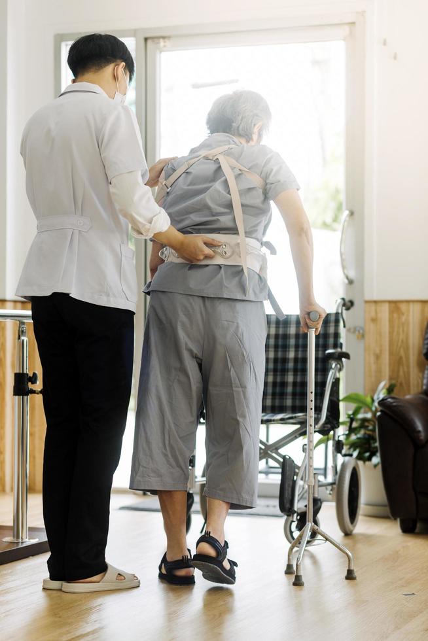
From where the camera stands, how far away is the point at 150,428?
407 centimetres

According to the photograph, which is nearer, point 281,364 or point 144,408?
point 144,408

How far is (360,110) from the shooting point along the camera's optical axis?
23.8ft

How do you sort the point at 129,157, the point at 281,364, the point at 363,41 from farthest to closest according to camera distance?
1. the point at 363,41
2. the point at 281,364
3. the point at 129,157

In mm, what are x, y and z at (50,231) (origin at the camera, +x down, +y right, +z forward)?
(-231, -423, 3774)

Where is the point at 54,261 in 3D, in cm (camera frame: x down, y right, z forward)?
(-15, -40, 371)

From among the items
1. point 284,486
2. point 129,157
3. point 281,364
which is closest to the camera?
point 129,157

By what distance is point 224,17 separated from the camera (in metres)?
7.57

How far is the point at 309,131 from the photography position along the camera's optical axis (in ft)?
25.1

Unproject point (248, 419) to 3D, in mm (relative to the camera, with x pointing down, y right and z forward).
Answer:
(274, 95, 4038)

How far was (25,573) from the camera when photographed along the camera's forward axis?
14.2ft

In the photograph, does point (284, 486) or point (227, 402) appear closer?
point (227, 402)

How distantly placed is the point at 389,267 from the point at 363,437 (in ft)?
3.05

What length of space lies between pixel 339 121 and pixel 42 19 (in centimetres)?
177

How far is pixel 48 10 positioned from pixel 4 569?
434 cm

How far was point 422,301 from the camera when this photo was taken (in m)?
7.07

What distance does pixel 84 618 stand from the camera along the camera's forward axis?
11.3ft

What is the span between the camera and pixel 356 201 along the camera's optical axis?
7.29 m

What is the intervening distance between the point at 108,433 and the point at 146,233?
54 cm

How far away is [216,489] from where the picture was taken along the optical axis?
4009 millimetres

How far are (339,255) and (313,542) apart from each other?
2.54 m

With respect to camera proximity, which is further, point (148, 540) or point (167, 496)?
point (148, 540)

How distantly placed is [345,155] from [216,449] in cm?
356
